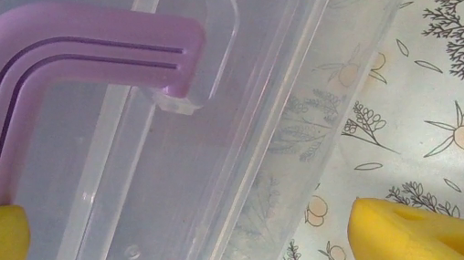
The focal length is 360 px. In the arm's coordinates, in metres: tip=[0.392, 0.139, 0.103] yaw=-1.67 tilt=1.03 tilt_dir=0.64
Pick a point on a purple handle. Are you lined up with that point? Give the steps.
Purple handle: at (71, 57)
Where the gripper would land if it went straight down: (342, 197)
Offset right in the image ≈ -0.008 m
Offset up in the image ≈ 0.040 m
Image right, in the arm's axes = (cos(yaw), sin(yaw)) = (cos(-1.67), sin(-1.67)) = (-0.099, -0.995)
Image up, in the arm's axes = (-sin(yaw), cos(yaw)) = (0.995, -0.099)
Move = offset right · image right + offset up · image up = -0.008 · (-0.099, -0.995) + 0.040 · (0.995, -0.099) = (0.041, 0.004) m
Goal = tip + move = (0.392, 0.139) + (0.041, 0.004) = (0.433, 0.143) m
Length of the move = √(0.041² + 0.004²) = 0.041 m
Lined up (within 0.02 m)? 0.041 ≥ 0.02, so no
